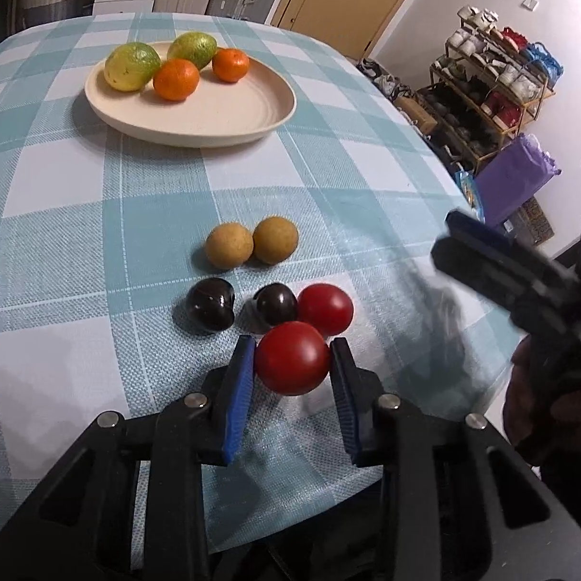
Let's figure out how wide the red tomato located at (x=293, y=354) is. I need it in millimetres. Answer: 30 millimetres
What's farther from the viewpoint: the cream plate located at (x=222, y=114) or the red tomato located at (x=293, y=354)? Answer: The cream plate
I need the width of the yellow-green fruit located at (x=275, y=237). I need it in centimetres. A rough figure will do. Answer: 3 centimetres
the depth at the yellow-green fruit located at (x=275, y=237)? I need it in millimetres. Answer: 162 millimetres
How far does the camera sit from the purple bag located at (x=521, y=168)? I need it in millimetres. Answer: 1043 millimetres
